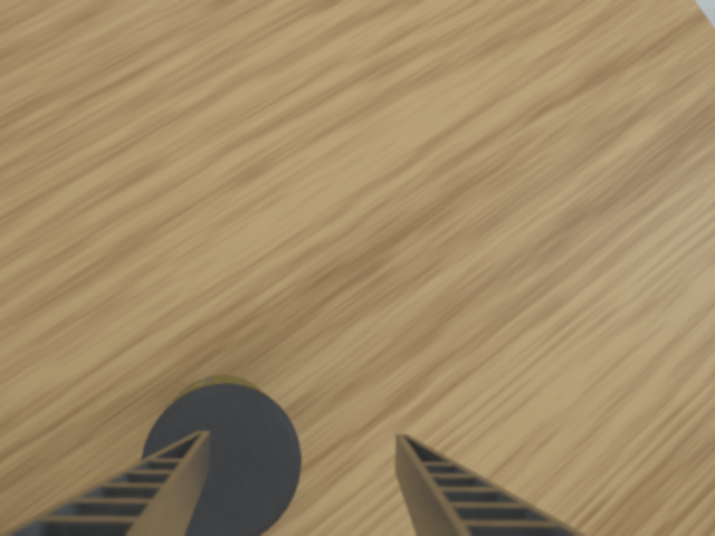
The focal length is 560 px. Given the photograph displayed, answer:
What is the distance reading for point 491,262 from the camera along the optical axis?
424mm

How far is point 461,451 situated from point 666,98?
341mm

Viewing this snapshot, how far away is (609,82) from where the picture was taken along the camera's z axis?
47.5 centimetres

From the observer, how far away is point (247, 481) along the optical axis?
25.4 cm

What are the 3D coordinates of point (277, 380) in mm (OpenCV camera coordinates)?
(-54, 75, 372)

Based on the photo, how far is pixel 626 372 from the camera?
439mm

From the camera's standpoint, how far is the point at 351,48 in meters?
0.421

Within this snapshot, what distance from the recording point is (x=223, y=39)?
15.64 inches

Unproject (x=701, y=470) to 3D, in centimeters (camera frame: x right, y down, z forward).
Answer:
(26.0, 15.4, 44.2)

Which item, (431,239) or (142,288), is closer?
(142,288)

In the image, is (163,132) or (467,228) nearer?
(163,132)

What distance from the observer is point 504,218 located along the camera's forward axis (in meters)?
0.432

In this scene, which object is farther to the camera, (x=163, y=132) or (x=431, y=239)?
(x=431, y=239)

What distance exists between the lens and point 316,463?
37.0 cm

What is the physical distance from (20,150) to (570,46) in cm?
42.5

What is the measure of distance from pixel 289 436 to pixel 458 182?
0.244 meters

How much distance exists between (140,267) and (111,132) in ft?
0.311
